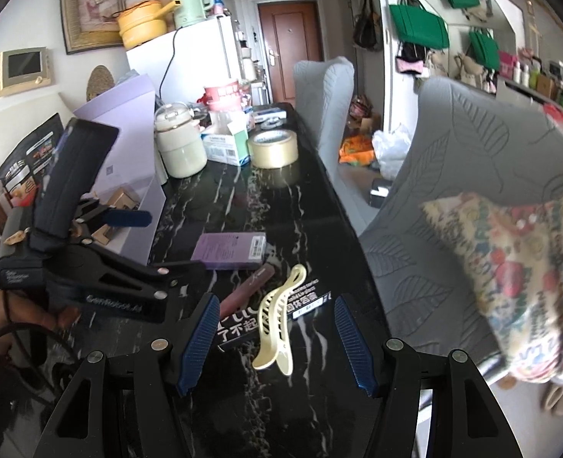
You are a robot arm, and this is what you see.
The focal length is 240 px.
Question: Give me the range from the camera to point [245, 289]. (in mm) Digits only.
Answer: 239

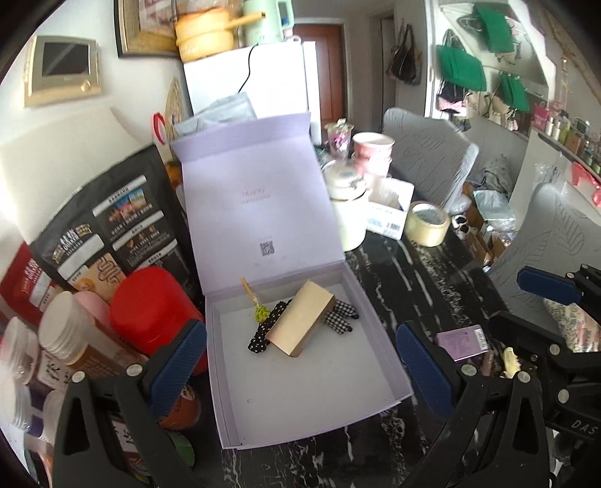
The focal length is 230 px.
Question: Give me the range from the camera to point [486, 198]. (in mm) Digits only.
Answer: 1289

